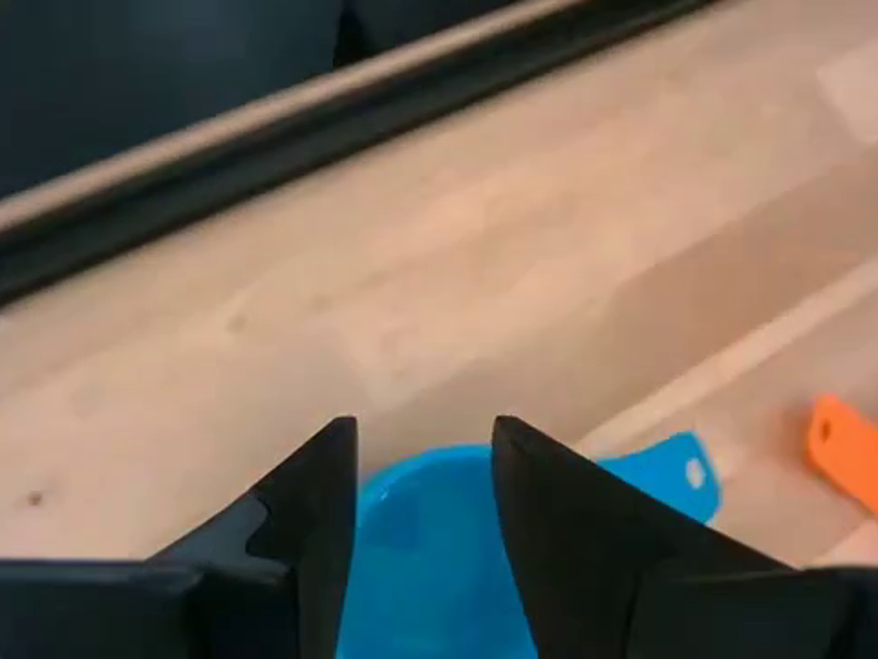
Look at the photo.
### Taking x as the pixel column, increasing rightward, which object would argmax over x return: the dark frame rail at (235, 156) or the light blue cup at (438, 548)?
the light blue cup

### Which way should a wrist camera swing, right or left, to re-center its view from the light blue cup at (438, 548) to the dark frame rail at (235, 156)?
left

